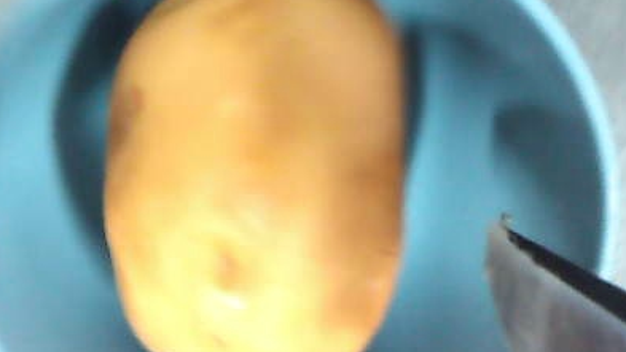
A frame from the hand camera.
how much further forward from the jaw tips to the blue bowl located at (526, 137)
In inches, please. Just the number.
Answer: 0.9
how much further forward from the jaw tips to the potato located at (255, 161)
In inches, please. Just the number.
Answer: 0.4
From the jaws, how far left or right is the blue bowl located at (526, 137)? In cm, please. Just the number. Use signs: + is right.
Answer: +5.8
